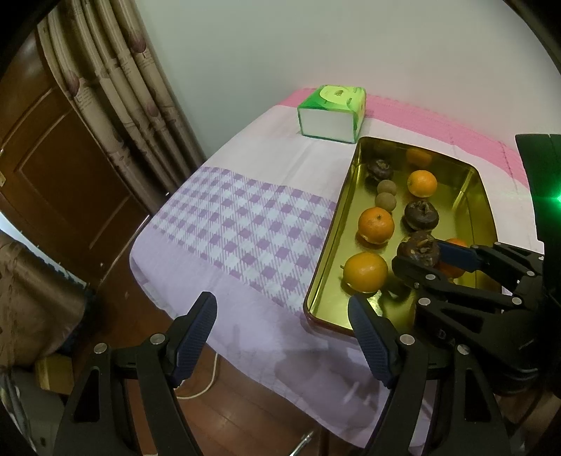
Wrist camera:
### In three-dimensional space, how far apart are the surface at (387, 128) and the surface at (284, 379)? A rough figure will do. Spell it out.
forty-one centimetres

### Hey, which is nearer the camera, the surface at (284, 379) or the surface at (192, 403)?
the surface at (284, 379)

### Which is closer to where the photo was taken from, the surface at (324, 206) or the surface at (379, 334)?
the surface at (379, 334)

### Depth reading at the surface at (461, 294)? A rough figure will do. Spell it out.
eight centimetres

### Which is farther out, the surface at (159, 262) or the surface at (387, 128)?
the surface at (387, 128)

